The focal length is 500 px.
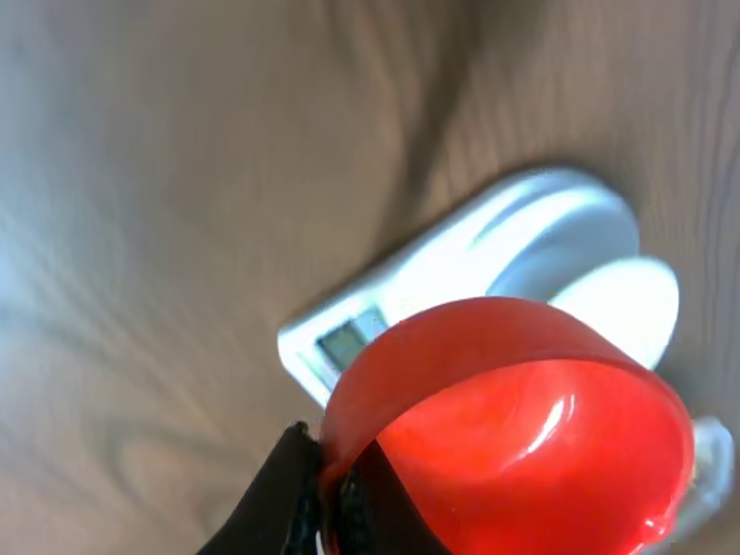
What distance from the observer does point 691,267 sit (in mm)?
433

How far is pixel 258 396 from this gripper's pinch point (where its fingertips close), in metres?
0.224

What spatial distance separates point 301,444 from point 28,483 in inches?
10.88

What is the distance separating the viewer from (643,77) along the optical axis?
1.022 ft

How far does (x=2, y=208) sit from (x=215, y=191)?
89 millimetres

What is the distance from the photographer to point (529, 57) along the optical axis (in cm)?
27.1

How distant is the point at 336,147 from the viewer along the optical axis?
249 millimetres

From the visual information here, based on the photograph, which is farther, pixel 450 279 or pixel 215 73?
pixel 450 279

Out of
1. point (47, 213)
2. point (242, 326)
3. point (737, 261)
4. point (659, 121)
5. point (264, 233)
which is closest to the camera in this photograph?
point (47, 213)

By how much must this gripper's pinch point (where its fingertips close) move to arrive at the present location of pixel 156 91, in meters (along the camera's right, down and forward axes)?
(-0.081, -0.112, 0.108)

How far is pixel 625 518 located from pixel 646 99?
0.296 meters

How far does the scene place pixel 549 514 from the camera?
10.2 centimetres

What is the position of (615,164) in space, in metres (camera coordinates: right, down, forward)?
(0.159, -0.074, 0.338)

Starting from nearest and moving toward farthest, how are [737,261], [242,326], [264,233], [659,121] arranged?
[264,233] → [242,326] → [659,121] → [737,261]

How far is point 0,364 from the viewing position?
229 mm

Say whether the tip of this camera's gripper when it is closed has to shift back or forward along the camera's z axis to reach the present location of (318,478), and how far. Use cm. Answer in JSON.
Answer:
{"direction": "back", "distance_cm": 1.8}

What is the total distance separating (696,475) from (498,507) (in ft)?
1.758

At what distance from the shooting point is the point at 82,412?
0.856 ft

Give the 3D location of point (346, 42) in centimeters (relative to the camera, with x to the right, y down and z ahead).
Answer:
(-1.1, -10.7, 22.6)

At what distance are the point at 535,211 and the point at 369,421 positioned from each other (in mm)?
231

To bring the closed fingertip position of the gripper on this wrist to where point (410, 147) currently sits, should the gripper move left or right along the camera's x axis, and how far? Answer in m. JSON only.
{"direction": "right", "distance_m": 0.030}

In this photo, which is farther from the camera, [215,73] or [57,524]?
[57,524]

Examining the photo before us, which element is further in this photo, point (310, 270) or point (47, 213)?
point (310, 270)

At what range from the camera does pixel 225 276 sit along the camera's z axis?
0.258 metres

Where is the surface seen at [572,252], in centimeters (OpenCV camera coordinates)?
(10.6, -1.3, 27.3)

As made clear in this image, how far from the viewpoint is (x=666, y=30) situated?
301 mm
